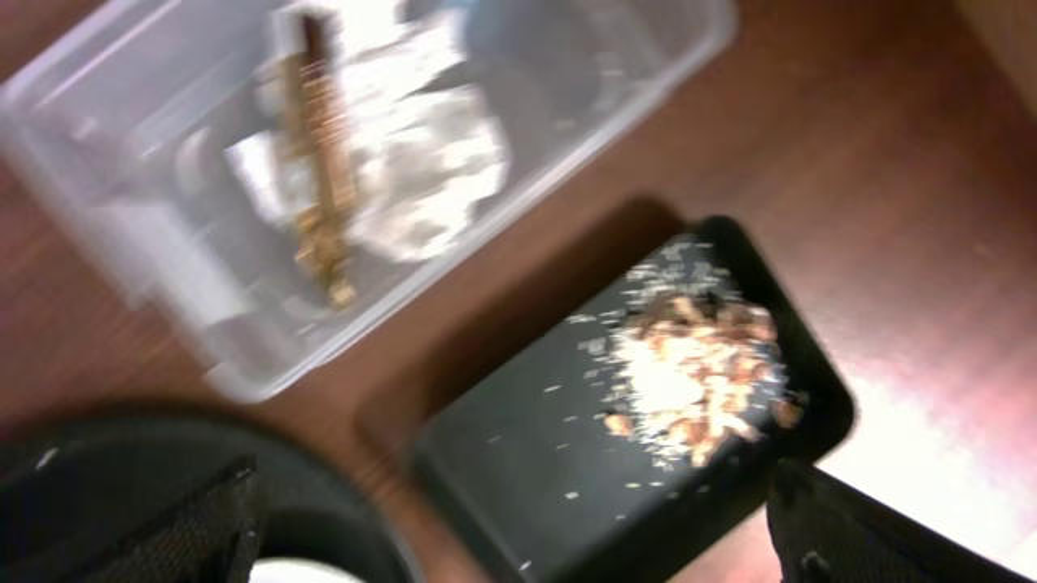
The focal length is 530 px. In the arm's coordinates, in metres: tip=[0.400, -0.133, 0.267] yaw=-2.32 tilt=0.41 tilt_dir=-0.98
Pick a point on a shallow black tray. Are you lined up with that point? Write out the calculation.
Shallow black tray: at (506, 452)
Where the gripper would land: (475, 328)
Offset right in the picture ≈ 0.022 m
Offset up in the picture ≈ -0.089 m
Picture right, in the arm's axes = (cos(yaw), sin(yaw)) = (cos(-2.32), sin(-2.32)) = (-0.681, -0.732)
Picture up, in the arm's axes = (-sin(yaw), cos(yaw)) = (0.732, -0.681)
Move = offset right * picture right + offset up * picture up = 0.022 * (-0.681, -0.732) + (-0.089) * (0.732, -0.681) = (-0.080, 0.045) m
Goal = tip + move = (0.400, -0.133) + (-0.080, 0.045) = (0.320, -0.088) m
Length of the move = sqrt((-0.080)^2 + 0.045^2) = 0.092 m
Lined up (within 0.02 m)? 0.092 >= 0.02, so no
